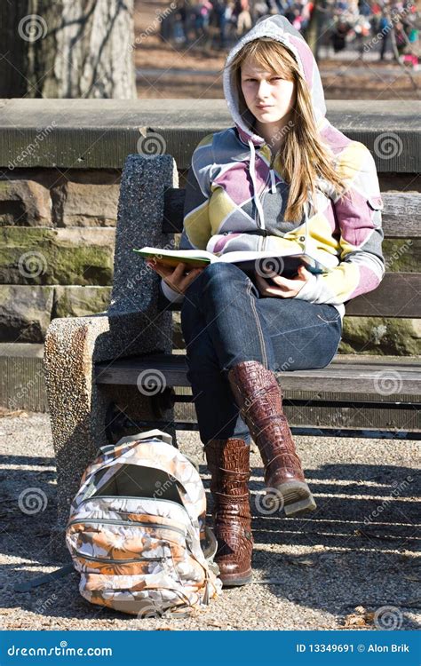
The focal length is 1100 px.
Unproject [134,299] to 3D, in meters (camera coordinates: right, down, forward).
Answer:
(-0.26, -0.11, 3.78)

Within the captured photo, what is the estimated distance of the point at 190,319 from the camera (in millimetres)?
3262

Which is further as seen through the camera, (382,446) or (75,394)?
(382,446)

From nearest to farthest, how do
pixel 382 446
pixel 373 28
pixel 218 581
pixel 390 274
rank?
pixel 218 581 → pixel 390 274 → pixel 382 446 → pixel 373 28

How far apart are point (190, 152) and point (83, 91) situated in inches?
80.4

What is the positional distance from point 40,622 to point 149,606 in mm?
292

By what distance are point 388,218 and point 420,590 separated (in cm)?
129

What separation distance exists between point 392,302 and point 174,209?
0.82 m

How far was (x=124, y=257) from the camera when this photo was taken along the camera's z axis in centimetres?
380

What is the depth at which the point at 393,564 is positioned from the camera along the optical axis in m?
3.34

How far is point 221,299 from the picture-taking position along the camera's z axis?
3090 millimetres

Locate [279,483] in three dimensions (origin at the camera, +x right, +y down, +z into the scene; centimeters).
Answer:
(18, 39, 284)

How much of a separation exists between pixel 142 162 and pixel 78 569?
5.00 feet

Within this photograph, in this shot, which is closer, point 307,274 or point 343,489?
point 307,274

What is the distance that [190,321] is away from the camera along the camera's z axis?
10.7 ft

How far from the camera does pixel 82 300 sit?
4.88 metres

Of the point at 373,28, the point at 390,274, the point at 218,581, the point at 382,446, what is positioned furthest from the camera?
the point at 373,28

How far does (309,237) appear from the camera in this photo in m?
3.43

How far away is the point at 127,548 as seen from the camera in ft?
9.43

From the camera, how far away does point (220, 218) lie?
3.48 m

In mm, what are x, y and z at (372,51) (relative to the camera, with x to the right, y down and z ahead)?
(4356, -7554, 29484)

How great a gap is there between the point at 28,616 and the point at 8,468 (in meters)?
1.51

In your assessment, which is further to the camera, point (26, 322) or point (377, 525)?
point (26, 322)
